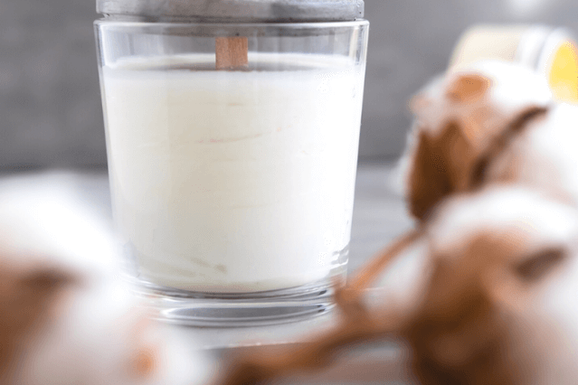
### How far is the gray concrete lid at (x=226, y=8) from me, looking through this camera? Reply in plain English.
About 29.3 centimeters.

### What is the depth value of the glass candle jar at (x=233, y=148)? Reply in plain English.
It's 29.7 centimeters away.

